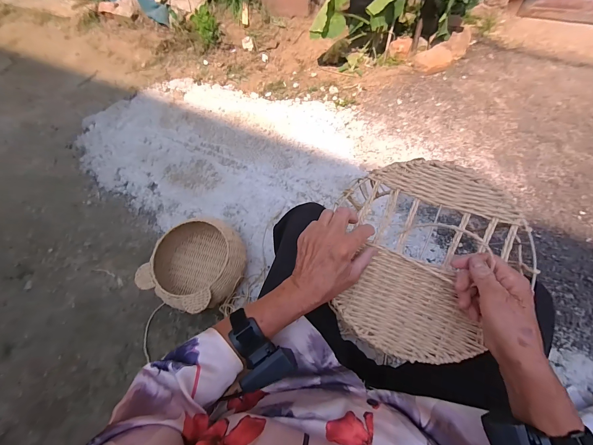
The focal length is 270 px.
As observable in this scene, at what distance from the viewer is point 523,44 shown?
174.4 cm

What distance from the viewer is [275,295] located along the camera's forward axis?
1.183 ft

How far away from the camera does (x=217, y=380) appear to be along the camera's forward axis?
32.4 cm

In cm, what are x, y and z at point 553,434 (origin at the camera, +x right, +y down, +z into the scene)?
(24.7, 20.4, 26.4)

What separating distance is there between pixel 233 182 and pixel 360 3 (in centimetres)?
187.5

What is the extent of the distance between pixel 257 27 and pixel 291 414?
226.6 cm

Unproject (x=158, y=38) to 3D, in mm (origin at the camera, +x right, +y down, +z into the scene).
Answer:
(-969, -1286, 1922)

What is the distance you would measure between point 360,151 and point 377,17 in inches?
29.39

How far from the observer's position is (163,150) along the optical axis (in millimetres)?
1278

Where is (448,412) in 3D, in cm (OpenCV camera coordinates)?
(20.2, 25.2, 36.4)

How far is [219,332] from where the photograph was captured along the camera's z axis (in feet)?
1.128

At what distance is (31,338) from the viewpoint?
0.884m

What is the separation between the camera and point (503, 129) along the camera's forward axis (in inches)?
52.75

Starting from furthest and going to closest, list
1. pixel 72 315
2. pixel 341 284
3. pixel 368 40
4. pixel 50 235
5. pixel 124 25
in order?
pixel 124 25
pixel 368 40
pixel 50 235
pixel 72 315
pixel 341 284

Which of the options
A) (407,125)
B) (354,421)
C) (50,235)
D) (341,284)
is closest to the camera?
(354,421)

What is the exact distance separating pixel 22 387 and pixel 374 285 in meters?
1.091

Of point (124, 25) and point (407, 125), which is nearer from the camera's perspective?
point (407, 125)

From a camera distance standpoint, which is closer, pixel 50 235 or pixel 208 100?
pixel 50 235

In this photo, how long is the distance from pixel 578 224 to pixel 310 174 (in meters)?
1.074

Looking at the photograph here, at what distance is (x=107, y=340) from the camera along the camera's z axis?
0.875 metres

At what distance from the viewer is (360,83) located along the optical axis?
1.510m

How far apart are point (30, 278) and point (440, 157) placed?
1.705 m

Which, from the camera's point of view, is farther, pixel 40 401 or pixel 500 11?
pixel 500 11
